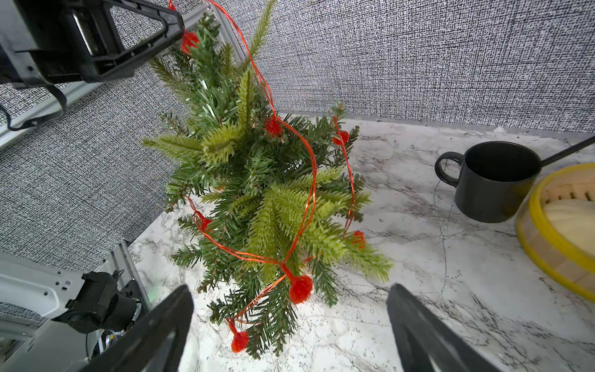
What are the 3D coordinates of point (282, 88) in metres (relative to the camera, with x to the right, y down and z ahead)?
(-0.030, -0.342, 0.827)

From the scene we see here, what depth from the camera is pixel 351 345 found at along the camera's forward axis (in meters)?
0.313

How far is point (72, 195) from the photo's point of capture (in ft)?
2.026

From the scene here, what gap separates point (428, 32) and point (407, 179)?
11.08 inches

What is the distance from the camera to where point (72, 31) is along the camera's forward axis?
0.489 ft

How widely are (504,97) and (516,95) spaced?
0.015m

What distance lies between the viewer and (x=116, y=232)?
0.718 m

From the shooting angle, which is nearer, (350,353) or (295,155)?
(295,155)

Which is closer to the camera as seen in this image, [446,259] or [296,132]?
[296,132]

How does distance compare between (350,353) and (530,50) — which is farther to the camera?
(530,50)

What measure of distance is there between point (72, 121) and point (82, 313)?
48.2 cm

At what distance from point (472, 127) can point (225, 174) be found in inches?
22.08

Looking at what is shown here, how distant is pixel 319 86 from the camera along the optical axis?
0.698m

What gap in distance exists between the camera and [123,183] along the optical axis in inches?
27.56

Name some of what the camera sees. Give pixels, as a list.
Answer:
- red bulb [301,288]

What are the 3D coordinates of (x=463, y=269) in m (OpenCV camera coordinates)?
(0.268, 0.127, 0.320)

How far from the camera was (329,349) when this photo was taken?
321 millimetres

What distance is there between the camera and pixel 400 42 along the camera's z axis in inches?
18.37
